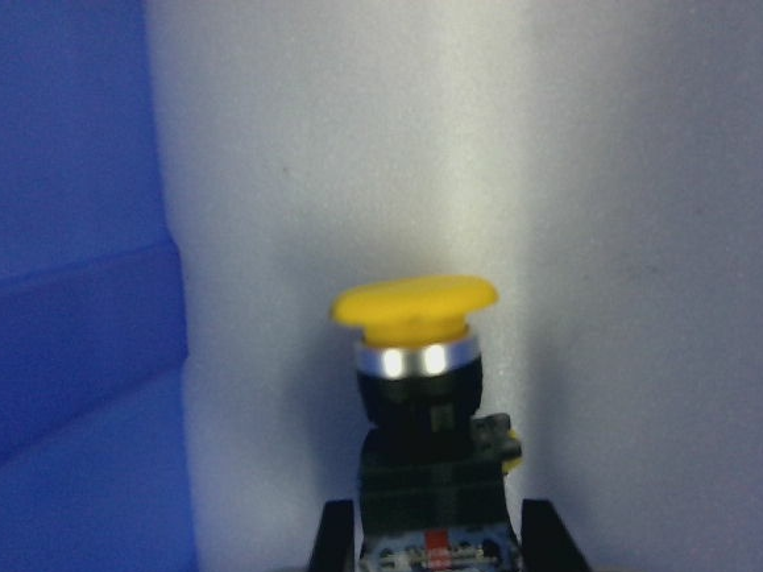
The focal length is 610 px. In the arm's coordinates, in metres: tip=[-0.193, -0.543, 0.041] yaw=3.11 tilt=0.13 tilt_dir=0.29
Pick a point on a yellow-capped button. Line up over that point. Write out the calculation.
Yellow-capped button: pixel (419, 310)
Where the gripper would land: (436, 538)
Gap right in the image ≈ -0.002 m
Gap up in the image ≈ 0.063 m
Image right, in the arm's axes = (cos(yaw), sin(yaw)) = (cos(3.11), sin(3.11)) = (-1.000, 0.032)
Image up, in the arm's axes = (-sin(yaw), cos(yaw)) = (-0.032, -1.000)
Move = gap right × image right + gap up × image up = -0.002 × (-1.000, 0.032) + 0.063 × (-0.032, -1.000) = (0.000, -0.063) m
Target = tip + move = (-0.193, -0.543) + (0.000, -0.063) = (-0.193, -0.606) m
Length of the move = √(0.000² + (-0.063)²) = 0.063 m
Lined up to begin with (within 0.02 m)? 0.063 ≥ 0.02, so no
